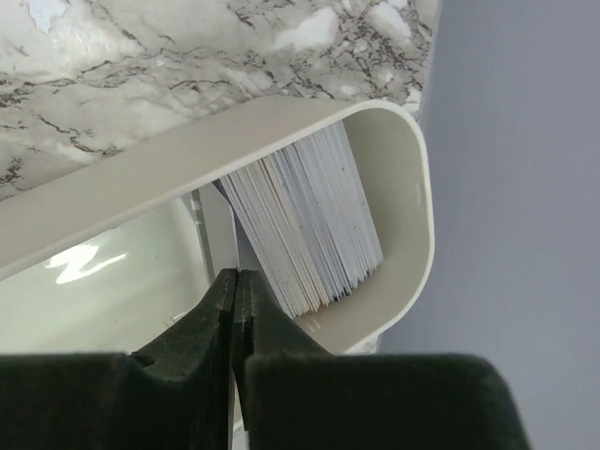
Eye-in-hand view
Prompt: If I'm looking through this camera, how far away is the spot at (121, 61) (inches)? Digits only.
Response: 6.9

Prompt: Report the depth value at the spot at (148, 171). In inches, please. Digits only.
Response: 5.8

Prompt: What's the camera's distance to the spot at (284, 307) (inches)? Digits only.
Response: 7.9

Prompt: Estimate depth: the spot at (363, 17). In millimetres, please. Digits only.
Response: 236

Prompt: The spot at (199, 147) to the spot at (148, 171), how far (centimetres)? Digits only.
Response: 2.2

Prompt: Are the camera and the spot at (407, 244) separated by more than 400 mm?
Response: no

